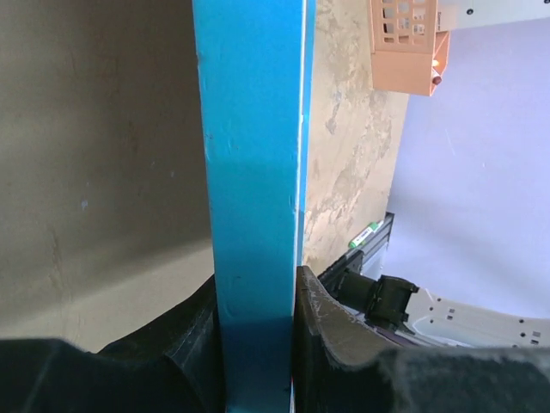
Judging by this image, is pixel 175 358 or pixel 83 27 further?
pixel 83 27

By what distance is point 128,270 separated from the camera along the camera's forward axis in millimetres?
276

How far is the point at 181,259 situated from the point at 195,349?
0.827 ft

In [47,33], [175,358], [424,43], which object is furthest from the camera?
[424,43]

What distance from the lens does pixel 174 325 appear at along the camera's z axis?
8.5 centimetres

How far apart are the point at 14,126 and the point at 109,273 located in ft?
0.379

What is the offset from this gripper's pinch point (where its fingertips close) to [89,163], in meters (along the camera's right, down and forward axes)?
(-0.110, -0.053, 0.080)

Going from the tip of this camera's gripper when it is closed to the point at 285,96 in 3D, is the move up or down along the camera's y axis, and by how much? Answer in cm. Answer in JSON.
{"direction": "up", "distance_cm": 4.8}

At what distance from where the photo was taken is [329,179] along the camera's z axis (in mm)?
538

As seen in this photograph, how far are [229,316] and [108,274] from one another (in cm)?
19.7

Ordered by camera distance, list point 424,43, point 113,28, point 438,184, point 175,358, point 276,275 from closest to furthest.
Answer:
point 175,358 → point 276,275 → point 113,28 → point 424,43 → point 438,184

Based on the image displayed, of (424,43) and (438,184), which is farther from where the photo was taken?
(438,184)

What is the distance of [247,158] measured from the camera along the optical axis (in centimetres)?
7.9

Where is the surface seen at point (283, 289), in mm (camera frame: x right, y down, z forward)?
(2, 21, 94)

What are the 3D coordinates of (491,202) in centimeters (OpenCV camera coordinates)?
(45.1, -0.8, 75.0)

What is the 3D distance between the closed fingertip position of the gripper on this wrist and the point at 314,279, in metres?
0.030

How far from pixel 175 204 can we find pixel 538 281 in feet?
2.539

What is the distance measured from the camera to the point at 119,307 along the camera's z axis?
0.278 meters

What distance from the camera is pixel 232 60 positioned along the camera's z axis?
0.233 ft

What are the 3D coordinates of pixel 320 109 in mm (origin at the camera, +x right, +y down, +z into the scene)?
(57, -120, 458)

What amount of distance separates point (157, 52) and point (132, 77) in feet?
0.083

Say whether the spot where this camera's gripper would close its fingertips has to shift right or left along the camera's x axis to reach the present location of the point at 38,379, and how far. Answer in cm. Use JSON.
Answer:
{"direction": "left", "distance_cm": 1.7}

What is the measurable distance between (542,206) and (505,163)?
10.8cm

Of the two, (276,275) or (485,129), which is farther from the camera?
(485,129)

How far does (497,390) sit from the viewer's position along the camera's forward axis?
0.030 metres

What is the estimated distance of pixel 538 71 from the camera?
0.657 m

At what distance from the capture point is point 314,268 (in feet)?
1.915
